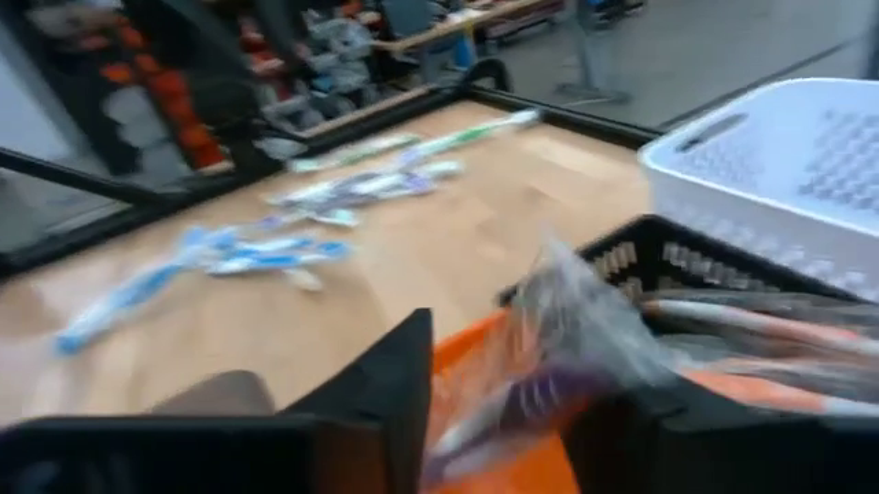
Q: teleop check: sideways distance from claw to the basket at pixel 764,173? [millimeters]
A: Right 217 mm
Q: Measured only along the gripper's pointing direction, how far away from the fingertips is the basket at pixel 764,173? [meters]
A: Around 0.215 m
